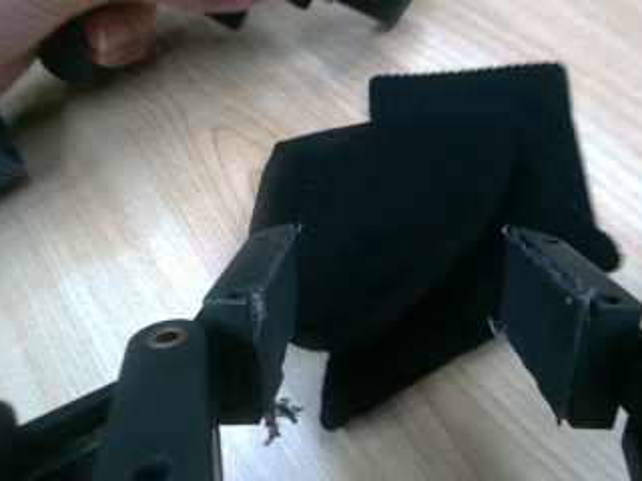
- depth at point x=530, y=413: 120 millimeters
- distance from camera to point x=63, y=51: 164 millimeters
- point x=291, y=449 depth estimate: 128 millimeters
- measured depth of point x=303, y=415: 131 millimeters
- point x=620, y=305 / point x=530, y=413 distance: 70 millimeters
